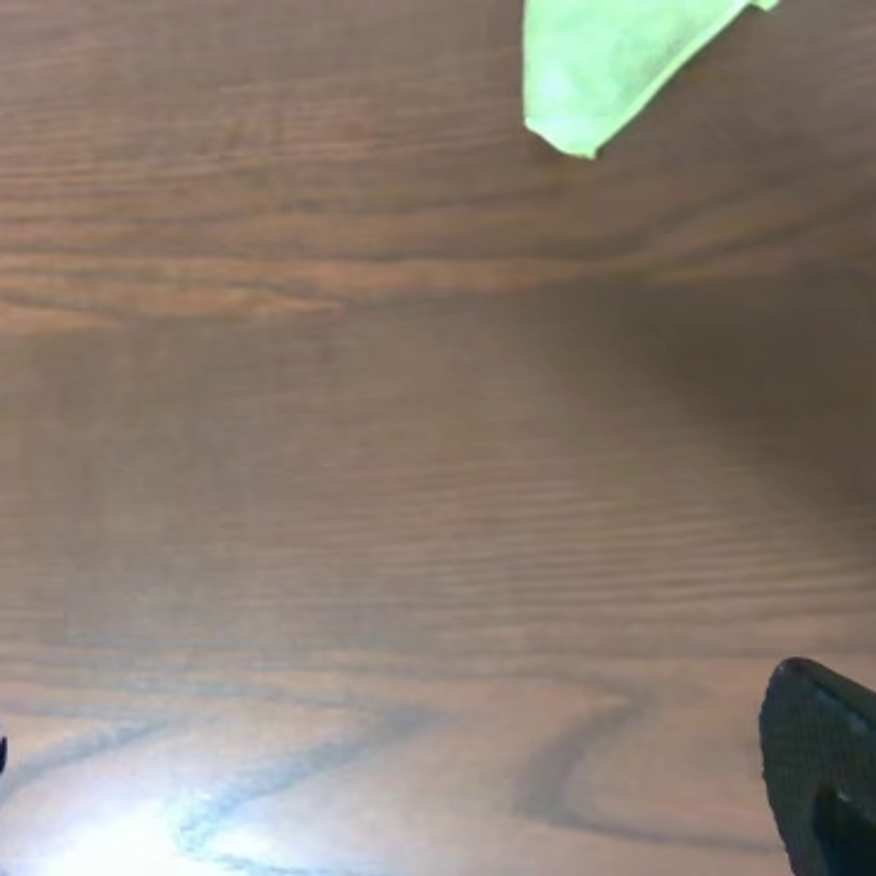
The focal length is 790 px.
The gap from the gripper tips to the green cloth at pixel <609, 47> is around 37.0 cm.
